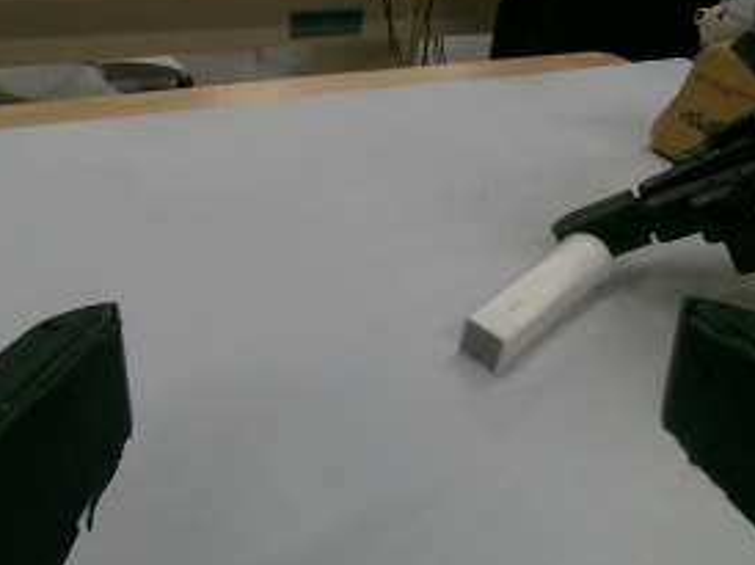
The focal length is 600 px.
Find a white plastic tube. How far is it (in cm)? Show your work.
Position in the image: (516, 315)
Edges: (518, 281), (553, 320)
Span in the image = √((553 − 518)² + (320 − 281)²) = 52 px
Real span ≈ 2.2 cm
Distance = focal length × real span / span in the image = 600 × 2.2 / 52 = 25.4 cm
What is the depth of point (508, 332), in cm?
23.3
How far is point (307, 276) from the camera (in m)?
0.280
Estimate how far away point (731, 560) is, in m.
0.182
